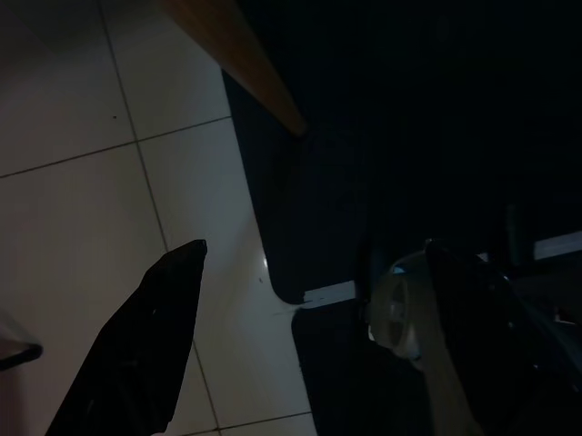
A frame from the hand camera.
Distance of the point at (246, 309) from the lens? Report lengths in metres. No need to be exact.
=> 0.70 metres
Which of the two, the point at (239, 347) or the point at (569, 246), is further from the camera?
=> the point at (239, 347)
Estimate the true distance between the point at (259, 149) and the point at (211, 89). Report lengths in metres. No need to be exact.
=> 0.15 metres
Report the point-to-point distance between the point at (128, 77) and the point at (239, 347). Report lengths in metres. No need to be exact.
=> 0.55 metres
What is the depth value of the point at (259, 149)? Report lengths in metres. No need to be exact.
=> 0.65 metres
Determine whether the point at (302, 340) is located at a distance greater than 0.4 metres from the camera.
=> yep
